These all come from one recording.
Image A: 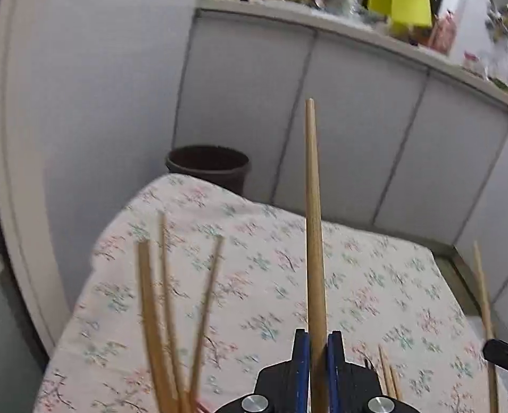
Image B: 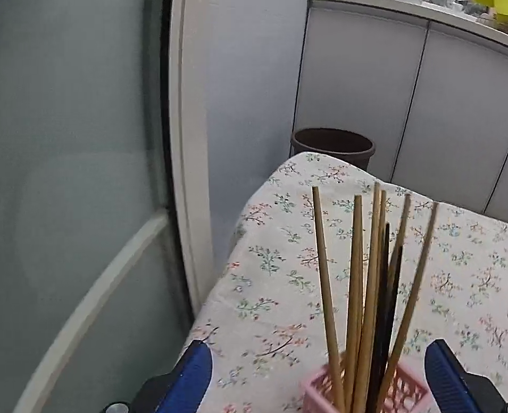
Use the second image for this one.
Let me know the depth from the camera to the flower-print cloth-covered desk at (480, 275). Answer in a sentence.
In camera coordinates, the flower-print cloth-covered desk at (480, 275) has a depth of 17.2 inches.
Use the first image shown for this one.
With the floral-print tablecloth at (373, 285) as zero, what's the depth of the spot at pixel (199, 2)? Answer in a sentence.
The front-to-back separation from the floral-print tablecloth at (373, 285) back to the spot at pixel (199, 2) is 16.2 inches.
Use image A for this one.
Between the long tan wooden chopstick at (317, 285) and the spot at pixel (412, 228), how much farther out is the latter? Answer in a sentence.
Depth-wise, the spot at pixel (412, 228) exceeds the long tan wooden chopstick at (317, 285) by 42.4 inches.
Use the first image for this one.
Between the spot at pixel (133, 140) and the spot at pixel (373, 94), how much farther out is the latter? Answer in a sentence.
With the spot at pixel (133, 140) set to zero depth, the spot at pixel (373, 94) sits at 6.9 inches.
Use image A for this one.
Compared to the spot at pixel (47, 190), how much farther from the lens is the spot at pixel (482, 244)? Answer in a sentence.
Along the depth axis, the spot at pixel (482, 244) lies beyond the spot at pixel (47, 190) by 20.9 inches.
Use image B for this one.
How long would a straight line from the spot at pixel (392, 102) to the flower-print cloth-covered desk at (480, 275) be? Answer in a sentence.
The actual distance between the spot at pixel (392, 102) and the flower-print cloth-covered desk at (480, 275) is close to 30.0 inches.
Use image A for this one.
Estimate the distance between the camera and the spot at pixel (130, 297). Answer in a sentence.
The estimated depth of the spot at pixel (130, 297) from the camera is 15.9 inches.
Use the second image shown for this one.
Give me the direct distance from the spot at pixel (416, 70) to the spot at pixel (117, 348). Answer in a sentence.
From the spot at pixel (416, 70) to the spot at pixel (117, 348) it is 43.5 inches.
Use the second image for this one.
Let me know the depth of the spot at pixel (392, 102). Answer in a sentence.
From where the picture was taken, the spot at pixel (392, 102) is about 40.2 inches away.
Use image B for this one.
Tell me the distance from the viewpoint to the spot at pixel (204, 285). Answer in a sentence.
The camera sees the spot at pixel (204, 285) at a depth of 17.3 inches.
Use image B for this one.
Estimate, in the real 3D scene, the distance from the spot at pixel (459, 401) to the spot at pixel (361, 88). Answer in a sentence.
The segment joining the spot at pixel (459, 401) and the spot at pixel (361, 88) has a length of 44.2 inches.
